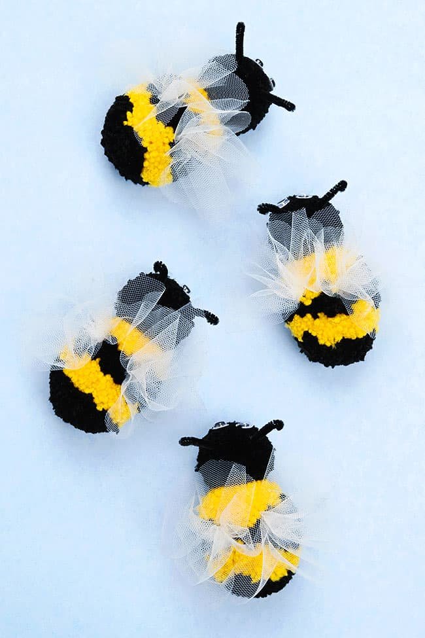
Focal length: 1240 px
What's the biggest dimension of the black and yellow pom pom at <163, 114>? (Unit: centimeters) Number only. 8.8
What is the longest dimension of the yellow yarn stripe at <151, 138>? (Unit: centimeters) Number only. 5.0
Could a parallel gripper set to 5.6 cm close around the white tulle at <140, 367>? no
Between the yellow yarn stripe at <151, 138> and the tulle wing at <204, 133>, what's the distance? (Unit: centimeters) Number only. 2.7
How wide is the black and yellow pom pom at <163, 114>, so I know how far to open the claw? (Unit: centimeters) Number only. 4.4
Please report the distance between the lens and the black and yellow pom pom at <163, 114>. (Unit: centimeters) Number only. 61.2
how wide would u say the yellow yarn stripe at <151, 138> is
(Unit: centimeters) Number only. 1.6
